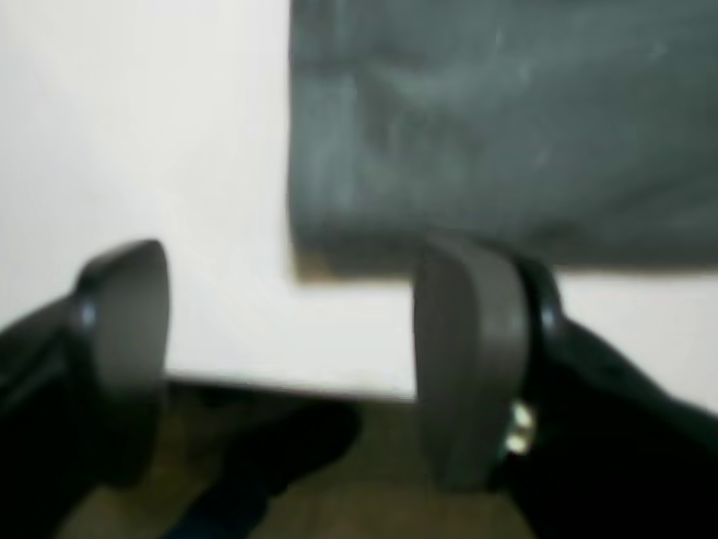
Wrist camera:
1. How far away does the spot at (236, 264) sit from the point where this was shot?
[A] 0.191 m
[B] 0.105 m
A
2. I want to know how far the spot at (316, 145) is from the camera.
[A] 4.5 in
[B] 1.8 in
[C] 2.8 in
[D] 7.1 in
D
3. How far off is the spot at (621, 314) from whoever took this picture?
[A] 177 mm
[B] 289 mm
A
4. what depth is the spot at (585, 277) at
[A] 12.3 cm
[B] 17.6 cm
B
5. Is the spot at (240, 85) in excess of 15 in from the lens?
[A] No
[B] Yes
A
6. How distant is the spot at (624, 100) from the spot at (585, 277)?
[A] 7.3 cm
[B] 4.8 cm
B
